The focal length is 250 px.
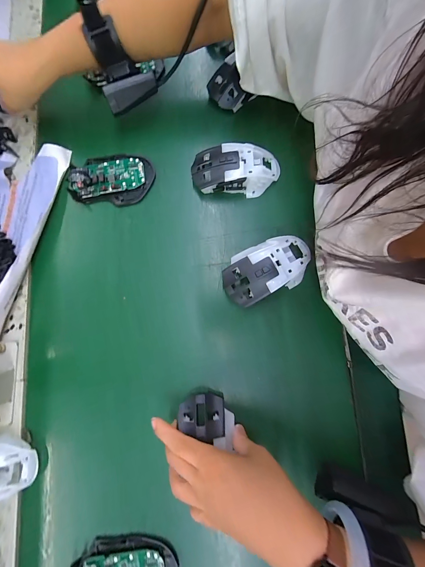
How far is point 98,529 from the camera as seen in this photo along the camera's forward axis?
28.3 centimetres

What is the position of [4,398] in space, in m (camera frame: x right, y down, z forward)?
(-0.244, 0.136, 0.295)

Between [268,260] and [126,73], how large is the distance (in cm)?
28.6

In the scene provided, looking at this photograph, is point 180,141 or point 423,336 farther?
point 180,141

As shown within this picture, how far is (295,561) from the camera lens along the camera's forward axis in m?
0.176

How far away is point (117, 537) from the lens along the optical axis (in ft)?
0.919

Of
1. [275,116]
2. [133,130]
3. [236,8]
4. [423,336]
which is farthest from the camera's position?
[133,130]

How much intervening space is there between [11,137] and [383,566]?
23.82 inches

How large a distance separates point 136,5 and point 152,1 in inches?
0.67

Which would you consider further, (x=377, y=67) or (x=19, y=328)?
(x=19, y=328)

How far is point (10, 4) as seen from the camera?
16.08 inches

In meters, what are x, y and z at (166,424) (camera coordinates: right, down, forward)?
(-0.047, 0.145, 0.258)

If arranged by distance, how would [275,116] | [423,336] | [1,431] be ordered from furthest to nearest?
[275,116], [1,431], [423,336]

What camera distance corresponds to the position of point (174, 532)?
284 mm

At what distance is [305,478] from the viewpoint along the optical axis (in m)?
0.252

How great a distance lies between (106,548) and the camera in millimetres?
276

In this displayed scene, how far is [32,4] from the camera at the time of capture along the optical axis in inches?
15.65

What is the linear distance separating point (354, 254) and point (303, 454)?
0.227 meters

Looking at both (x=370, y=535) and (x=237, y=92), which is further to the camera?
(x=237, y=92)

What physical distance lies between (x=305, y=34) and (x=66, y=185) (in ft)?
1.043

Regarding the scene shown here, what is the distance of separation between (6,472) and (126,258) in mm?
284

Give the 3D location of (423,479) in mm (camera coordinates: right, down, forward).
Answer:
(196, 183, 234)

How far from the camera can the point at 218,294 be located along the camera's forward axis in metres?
0.394
